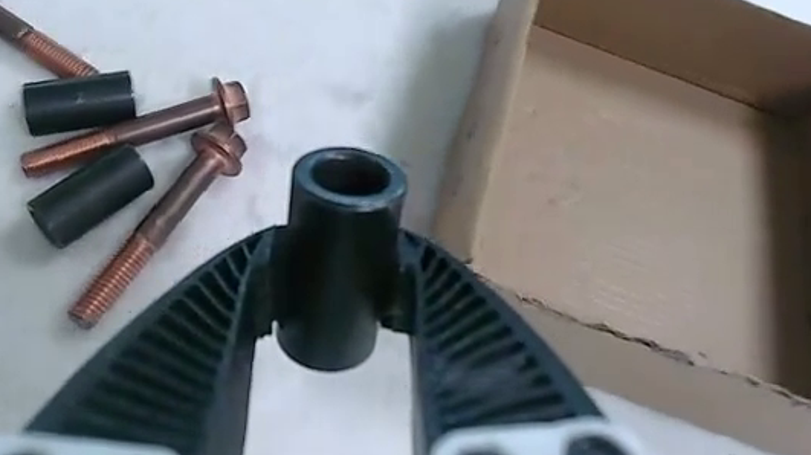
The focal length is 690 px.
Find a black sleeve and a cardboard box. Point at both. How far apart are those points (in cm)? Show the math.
Black sleeve: pixel (348, 209), depth ≈ 11.1 cm
Cardboard box: pixel (518, 66), depth ≈ 21.5 cm
Offset in the image plane ≈ 6.1 cm
Depth offset = 21.5 - 11.1 = 10.4 cm
Distance = √(offset in the image plane² + depth offset²) = √(6.1² + 10.4²) = 12.1 cm
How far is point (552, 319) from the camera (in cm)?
18.0
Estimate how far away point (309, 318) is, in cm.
12.2
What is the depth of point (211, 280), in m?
0.112
